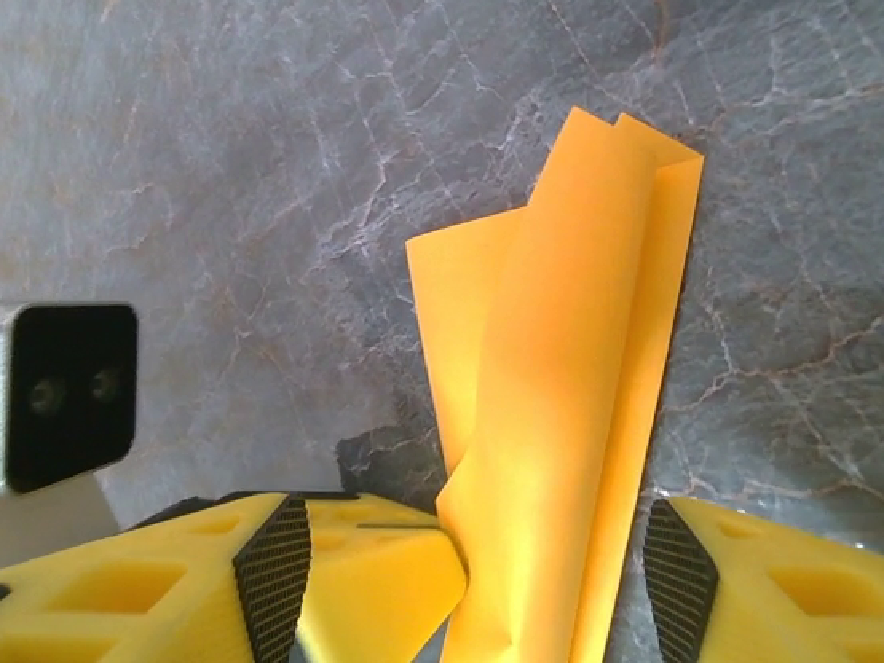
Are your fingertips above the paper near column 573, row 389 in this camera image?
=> no
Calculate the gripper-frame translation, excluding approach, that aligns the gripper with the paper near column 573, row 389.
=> right by 0.7 in / up by 0.3 in
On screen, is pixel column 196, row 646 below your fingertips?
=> yes
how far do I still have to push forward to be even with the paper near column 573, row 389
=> 1.0 in
